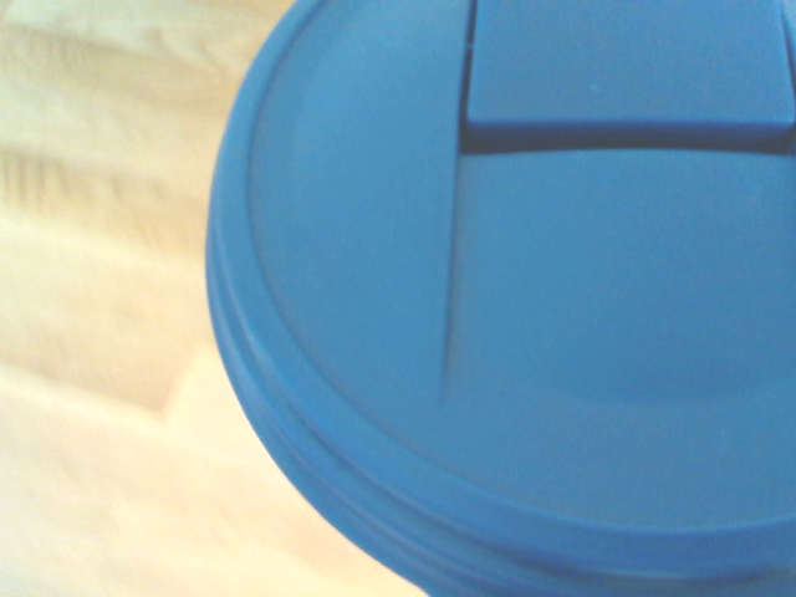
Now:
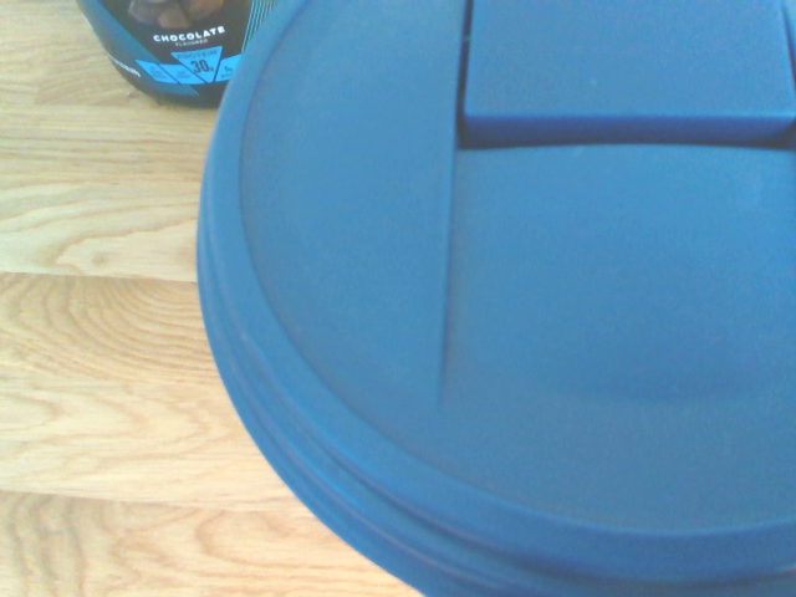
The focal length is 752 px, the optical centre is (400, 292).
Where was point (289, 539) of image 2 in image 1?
[150, 164]
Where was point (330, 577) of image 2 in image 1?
[167, 187]
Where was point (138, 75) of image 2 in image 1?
out of view
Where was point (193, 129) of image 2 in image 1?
out of view
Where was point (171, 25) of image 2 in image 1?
out of view
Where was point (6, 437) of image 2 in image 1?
[4, 80]
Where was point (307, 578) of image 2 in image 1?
[154, 185]
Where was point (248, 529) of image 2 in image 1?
[129, 154]
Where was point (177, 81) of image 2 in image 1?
out of view
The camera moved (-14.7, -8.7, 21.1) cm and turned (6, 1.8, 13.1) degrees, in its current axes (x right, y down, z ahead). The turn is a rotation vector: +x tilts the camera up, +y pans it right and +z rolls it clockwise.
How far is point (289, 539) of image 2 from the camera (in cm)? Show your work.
In image 1: (150, 164)
Lens distortion: small
Without the rotation = (150, 164) rotated by (-6, -1.8, -13.1) degrees = (112, 305)
Disparity in y = 305 - 539 = -234 px
Pixels from centre = 305 - 292 = 13 px
Depth = (focal length × move down - pixels from centre × move ahead) / disparity = (752 × (-8.7) - 13 × 21.1) / (-234) = (-6542.4 - 274.3) / (-234) = -6816.7 / (-234) = 29.1 cm
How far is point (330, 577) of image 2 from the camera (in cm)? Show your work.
In image 1: (167, 187)
Lens distortion: small
Without the rotation = (167, 187) rotated by (-6, -1.8, -13.1) degrees = (133, 323)
Disparity in y = 323 - 577 = -254 px
Pixels from centre = 323 - 292 = 31 px
Depth = (focal length × move down - pixels from centre × move ahead) / disparity = (752 × (-8.7) - 31 × 21.1) / (-254) = (-6542.4 - 654.1) / (-254) = -7196.5 / (-254) = 28.3 cm
